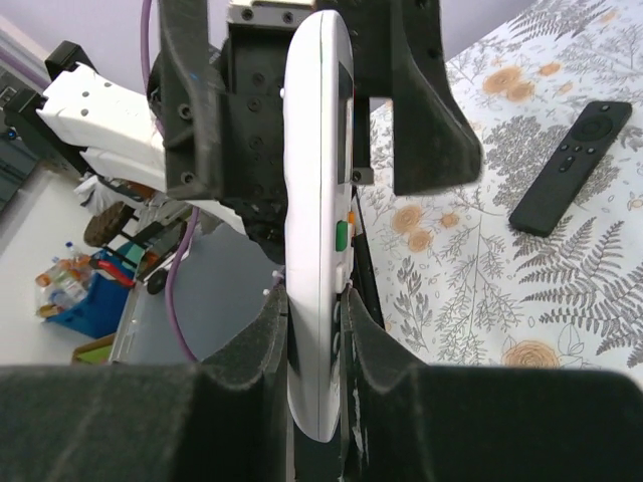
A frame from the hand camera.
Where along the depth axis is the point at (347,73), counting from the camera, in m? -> About 0.12 m from the camera.
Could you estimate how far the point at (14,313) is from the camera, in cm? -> The point at (14,313) sits about 208 cm away.
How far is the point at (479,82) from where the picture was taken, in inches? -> Around 20 in.
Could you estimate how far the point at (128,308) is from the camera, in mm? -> Looks like 830 mm.
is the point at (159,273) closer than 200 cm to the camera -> Yep.
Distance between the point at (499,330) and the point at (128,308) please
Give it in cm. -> Around 75 cm, point to point.
